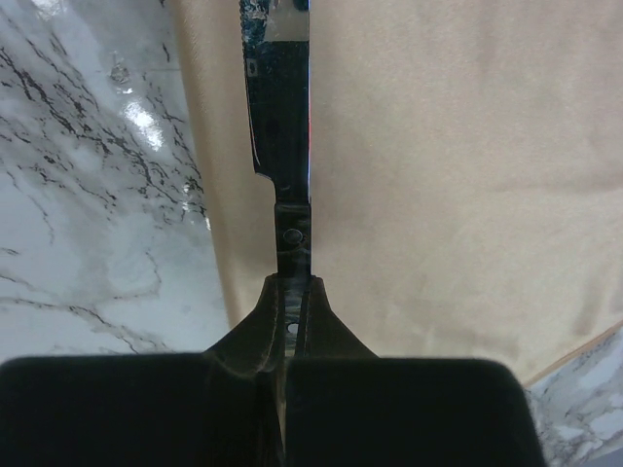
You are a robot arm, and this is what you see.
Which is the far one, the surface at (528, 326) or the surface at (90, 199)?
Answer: surface at (528, 326)
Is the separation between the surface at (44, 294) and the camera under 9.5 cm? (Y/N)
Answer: N
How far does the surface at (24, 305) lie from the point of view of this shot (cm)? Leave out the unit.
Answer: 15.4
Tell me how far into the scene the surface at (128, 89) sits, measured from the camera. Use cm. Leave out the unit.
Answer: 11.7
